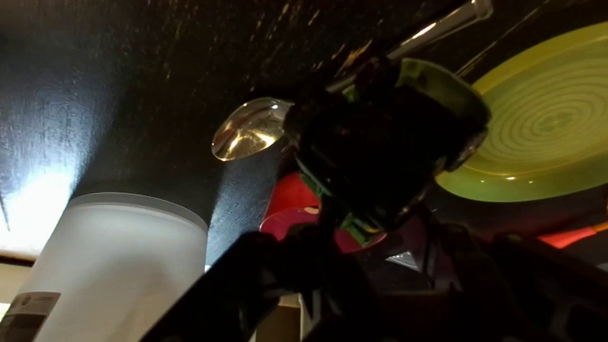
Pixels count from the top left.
1. How far is the point at x=44, y=180 from the point at x=113, y=165? Measure in centimeters.
~8.7 cm
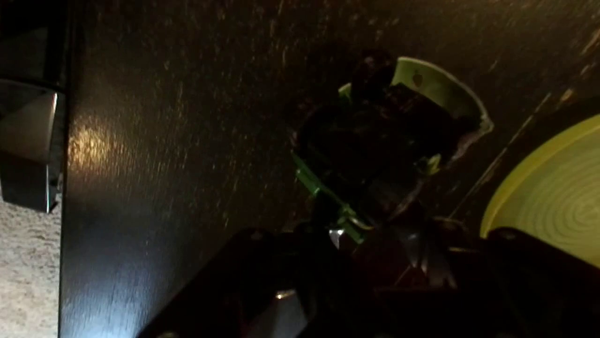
2. How far is the point at x=485, y=179 from the point at x=253, y=14? Measure in centimeters.
~18.8 cm
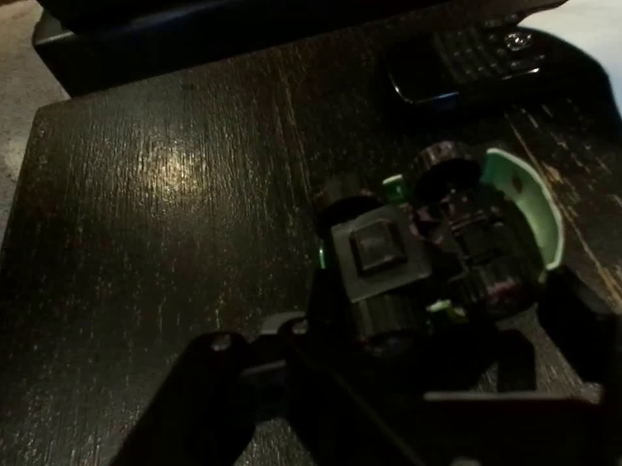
3. How far is the point at x=86, y=211 from the point at x=21, y=294? Measure in centimeters.
~4.9 cm
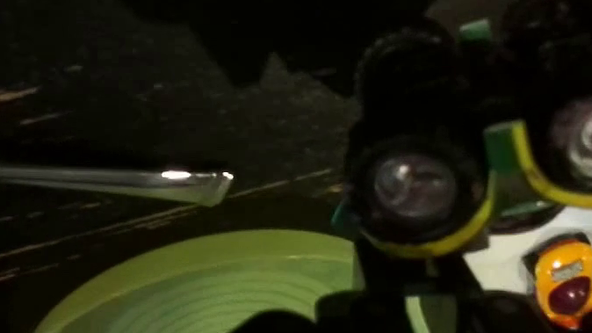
4. How far is the point at x=189, y=82 from the point at x=14, y=123? Measure in centimeters.
~5.0 cm
